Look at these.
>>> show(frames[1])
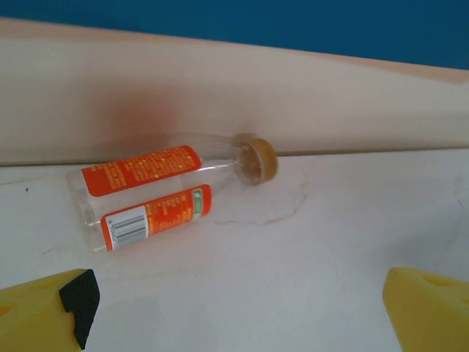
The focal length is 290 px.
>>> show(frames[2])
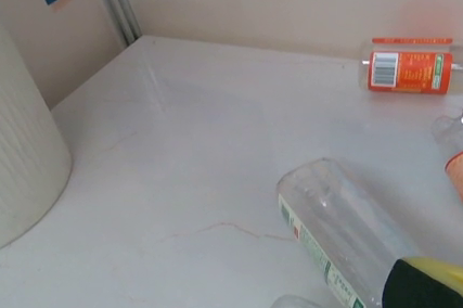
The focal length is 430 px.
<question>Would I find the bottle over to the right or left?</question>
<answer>right</answer>
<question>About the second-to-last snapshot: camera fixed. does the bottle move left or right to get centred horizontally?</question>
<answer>right</answer>
